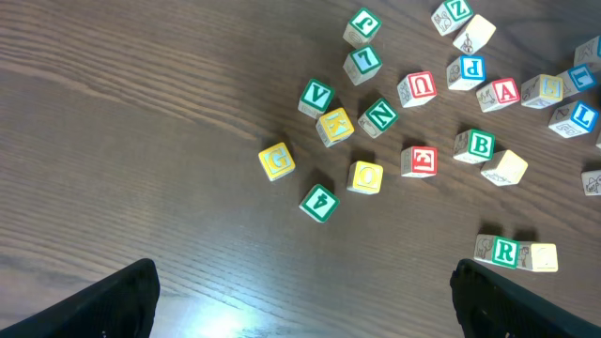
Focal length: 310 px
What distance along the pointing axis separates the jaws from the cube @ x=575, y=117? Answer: 11.1 inches
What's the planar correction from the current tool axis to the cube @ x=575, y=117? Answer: right by 12.9 inches, down by 1.2 inches
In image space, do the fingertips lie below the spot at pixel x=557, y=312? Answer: no
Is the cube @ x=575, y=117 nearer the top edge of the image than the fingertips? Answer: yes
